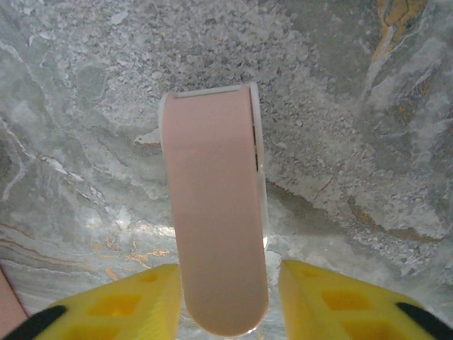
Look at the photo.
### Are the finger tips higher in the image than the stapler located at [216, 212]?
No.

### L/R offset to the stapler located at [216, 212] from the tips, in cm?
0.4 cm to the left to line up with the stapler located at [216, 212].

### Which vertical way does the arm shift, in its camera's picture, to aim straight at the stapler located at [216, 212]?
The gripper should go up.

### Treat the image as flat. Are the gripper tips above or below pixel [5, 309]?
In the image, the gripper tips are above pixel [5, 309].

